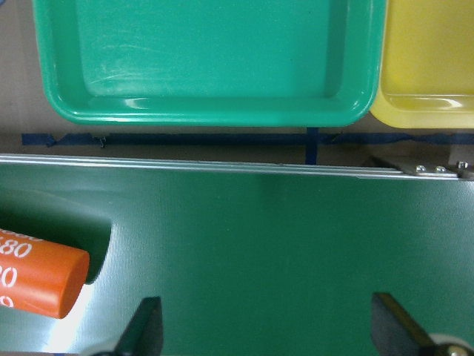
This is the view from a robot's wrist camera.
1. how far left-right is the green tray @ x=167, y=62 relative to the hand
left by 6.9 cm
2. vertical distance from gripper axis to the green tray @ x=167, y=62 (end-effector frame)?
up by 13.6 cm
3. What lateral correction lines the TCP up with the orange cylinder @ x=43, y=274?
left by 13.6 cm
